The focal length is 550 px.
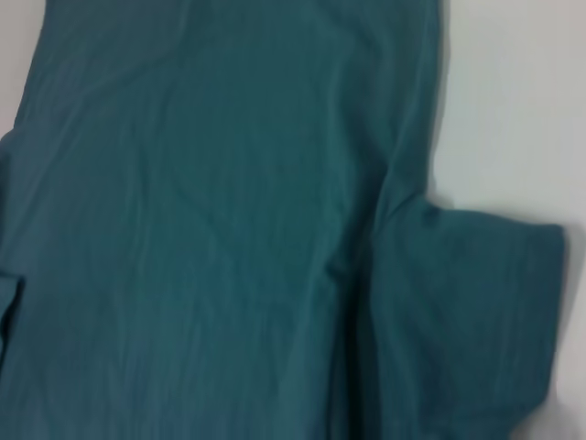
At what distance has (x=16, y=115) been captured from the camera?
0.67 metres

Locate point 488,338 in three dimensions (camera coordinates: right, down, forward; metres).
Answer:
(0.083, 0.051, 0.243)

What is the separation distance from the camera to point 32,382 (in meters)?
0.44

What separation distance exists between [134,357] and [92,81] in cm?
32.1

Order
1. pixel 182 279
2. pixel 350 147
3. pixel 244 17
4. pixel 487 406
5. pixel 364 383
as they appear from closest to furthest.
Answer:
pixel 487 406 → pixel 364 383 → pixel 350 147 → pixel 182 279 → pixel 244 17

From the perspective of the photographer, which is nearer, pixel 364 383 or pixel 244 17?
pixel 364 383

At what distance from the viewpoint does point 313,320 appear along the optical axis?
0.30 m

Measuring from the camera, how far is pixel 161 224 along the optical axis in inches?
16.44

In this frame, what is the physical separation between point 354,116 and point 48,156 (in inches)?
14.48

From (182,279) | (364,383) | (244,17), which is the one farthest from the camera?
(244,17)

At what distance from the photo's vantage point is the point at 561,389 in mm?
223

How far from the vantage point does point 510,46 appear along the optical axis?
294mm

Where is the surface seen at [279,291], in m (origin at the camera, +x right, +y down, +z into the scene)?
(-0.011, 0.041, 0.324)

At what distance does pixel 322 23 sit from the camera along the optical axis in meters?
0.39

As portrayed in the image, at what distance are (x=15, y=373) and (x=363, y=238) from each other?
329 millimetres

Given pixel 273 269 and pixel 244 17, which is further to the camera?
pixel 244 17

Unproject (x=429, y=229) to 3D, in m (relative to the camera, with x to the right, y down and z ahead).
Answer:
(0.066, 0.004, 0.280)

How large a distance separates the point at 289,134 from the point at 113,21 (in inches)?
13.22

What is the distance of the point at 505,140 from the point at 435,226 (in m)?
0.05

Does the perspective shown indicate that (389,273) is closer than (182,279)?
Yes

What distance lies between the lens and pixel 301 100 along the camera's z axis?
0.37 metres

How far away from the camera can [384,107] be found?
0.33 meters

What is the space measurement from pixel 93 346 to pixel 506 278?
29.8 cm
